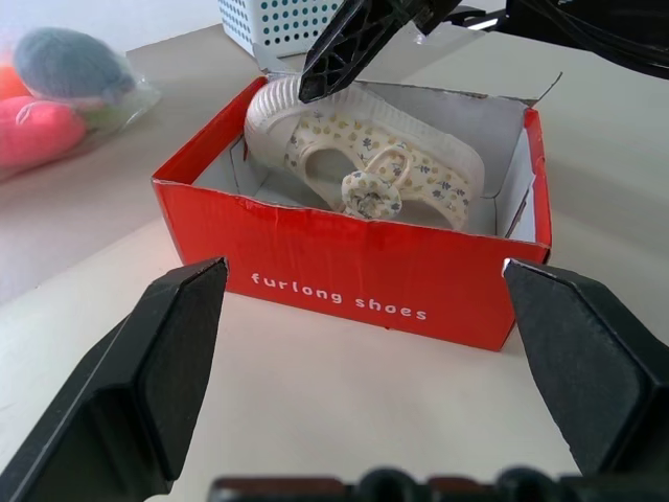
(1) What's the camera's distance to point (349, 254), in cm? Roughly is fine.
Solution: 19
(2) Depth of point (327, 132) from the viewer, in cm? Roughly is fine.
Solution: 24
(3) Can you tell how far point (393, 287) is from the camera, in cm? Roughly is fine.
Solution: 20
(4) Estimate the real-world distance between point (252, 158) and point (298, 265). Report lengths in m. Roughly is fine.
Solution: 0.11
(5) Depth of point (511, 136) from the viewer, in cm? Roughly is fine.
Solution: 27
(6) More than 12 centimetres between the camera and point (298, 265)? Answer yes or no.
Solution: yes
